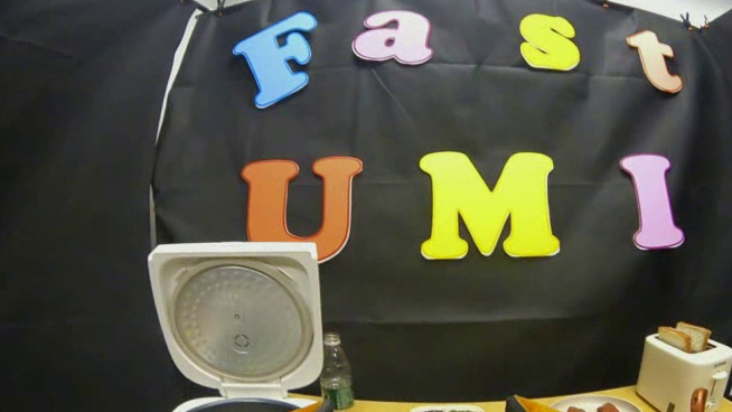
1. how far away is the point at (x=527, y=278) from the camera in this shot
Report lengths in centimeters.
77.7
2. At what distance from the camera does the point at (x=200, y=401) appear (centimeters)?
40.2
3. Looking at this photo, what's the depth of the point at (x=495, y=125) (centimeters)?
84.9
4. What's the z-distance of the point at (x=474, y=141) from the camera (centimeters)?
85.4
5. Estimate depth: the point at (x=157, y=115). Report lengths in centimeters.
88.9
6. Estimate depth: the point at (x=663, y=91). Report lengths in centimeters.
72.7
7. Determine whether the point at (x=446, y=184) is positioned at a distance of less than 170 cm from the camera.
Yes
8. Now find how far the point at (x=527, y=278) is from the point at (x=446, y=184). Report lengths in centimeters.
32.9
